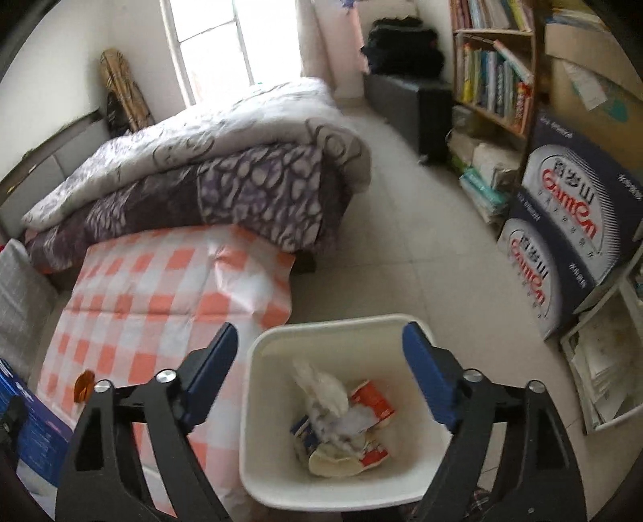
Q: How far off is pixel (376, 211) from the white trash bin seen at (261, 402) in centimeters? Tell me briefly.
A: Close to 74.6 cm.
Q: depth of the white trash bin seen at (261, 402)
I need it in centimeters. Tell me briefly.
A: About 26.5 cm from the camera.
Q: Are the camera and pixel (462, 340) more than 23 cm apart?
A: yes
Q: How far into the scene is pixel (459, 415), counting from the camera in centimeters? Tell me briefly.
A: About 5.6 cm.
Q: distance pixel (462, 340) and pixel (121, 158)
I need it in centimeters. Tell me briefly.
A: Somewhere around 118.4 cm.
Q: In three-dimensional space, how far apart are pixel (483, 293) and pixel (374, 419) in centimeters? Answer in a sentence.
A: They're about 44.5 cm apart.
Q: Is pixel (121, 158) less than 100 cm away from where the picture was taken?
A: yes
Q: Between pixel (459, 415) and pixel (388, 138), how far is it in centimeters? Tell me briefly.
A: 156.1 cm
